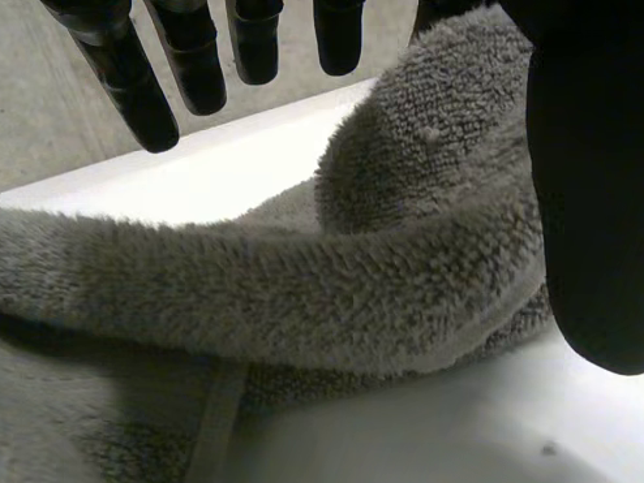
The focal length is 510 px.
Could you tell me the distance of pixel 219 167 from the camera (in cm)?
59.6

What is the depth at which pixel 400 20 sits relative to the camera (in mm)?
846

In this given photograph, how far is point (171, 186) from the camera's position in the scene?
0.568 m

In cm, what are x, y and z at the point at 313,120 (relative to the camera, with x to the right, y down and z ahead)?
(-1.0, -16.3, 69.6)

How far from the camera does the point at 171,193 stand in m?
0.553

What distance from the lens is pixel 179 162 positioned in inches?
25.03

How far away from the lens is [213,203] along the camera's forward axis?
0.512 metres

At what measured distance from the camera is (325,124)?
673mm

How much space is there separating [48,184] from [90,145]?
72 mm

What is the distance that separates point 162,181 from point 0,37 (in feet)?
0.810

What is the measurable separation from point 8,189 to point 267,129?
1.060ft

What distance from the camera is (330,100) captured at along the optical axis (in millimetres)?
766

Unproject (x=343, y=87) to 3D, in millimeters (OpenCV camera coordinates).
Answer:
(35, -244, 819)

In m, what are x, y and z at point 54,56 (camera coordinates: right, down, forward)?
(-0.317, -0.220, 0.635)

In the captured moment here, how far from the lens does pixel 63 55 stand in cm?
64.0
